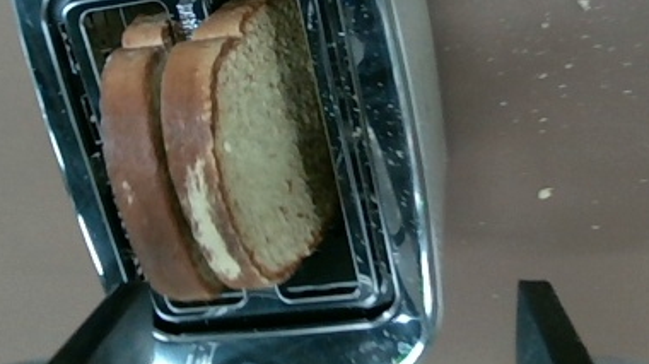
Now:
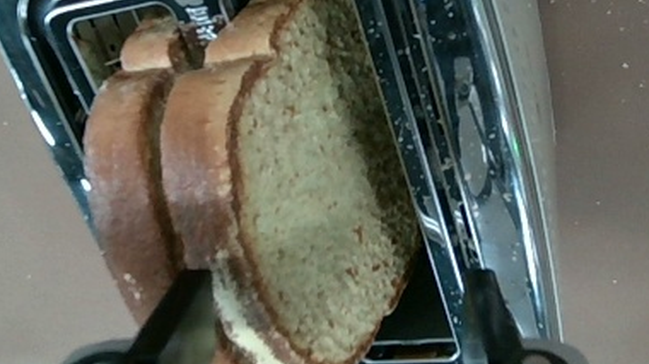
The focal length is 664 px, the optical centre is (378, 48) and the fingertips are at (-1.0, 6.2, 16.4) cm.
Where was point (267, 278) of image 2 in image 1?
[228, 188]
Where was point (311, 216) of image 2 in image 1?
[258, 158]
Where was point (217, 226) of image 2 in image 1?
[198, 142]
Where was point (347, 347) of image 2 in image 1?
[277, 263]
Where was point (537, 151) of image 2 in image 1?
[424, 134]
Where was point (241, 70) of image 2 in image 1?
[220, 41]
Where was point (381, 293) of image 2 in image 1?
[303, 235]
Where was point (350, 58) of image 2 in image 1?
[290, 56]
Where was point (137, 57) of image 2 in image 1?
[136, 38]
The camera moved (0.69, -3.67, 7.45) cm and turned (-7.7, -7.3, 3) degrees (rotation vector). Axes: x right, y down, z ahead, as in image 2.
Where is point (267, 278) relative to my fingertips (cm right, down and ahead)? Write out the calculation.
Same point in image 1: (228, 188)
Lens distortion: small
Corrected for the turn = (228, 188) rotated by (7.7, 7.3, -3) degrees = (322, 100)
Disparity in y = 100 − 278 = -178 px
Pixels from centre = 100 − 48 = 52 px
Depth = (focal length × move down − pixels from centre × move ahead) / disparity = (664 × (-3.67) − 52 × 7.45) / (-178) = (-2436.88 − 387.4) / (-178) = -2824.28 / (-178) = 15.9 cm
Right of the camera = (x − centre x) × depth / focal length = (267 − 378) × 15.9 / 664 = -2.7 cm
Down from the camera = (y − centre y) × depth / focal length = (278 − 48) × 15.9 / 664 = 5.5 cm
From the fingertips = (right, down, depth) − fingertips = (-2.7, 5.5, 15.9) − (-1.0, 6.2, 16.4) = (-1.7, -0.7, -0.5) cm
Is that point where the fingertips would close? yes
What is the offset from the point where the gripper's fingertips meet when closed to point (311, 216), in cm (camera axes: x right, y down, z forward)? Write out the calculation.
Same point in image 1: (258, 158)
Lens distortion: small
Corrected for the turn = (258, 158) rotated by (7.7, 7.3, -3) degrees = (348, 71)
Disparity in y = 71 − 216 = -145 px
Pixels from centre = 71 − 48 = 23 px
Depth = (focal length × move down − pixels from centre × move ahead) / disparity = (664 × (-3.67) − 23 × 7.45) / (-145) = (-2436.88 − 171.35) / (-145) = -2608.23 / (-145) = 18.0 cm
Right of the camera = (x − centre x) × depth / focal length = (311 − 378) × 18.0 / 664 = -1.8 cm
Down from the camera = (y − centre y) × depth / focal length = (216 − 48) × 18.0 / 664 = 4.6 cm
From the fingertips = (right, down, depth) − fingertips = (-1.8, 4.6, 18.0) − (-1.0, 6.2, 16.4) = (-0.8, -1.6, 1.6) cm
Is that point where the fingertips would close? no
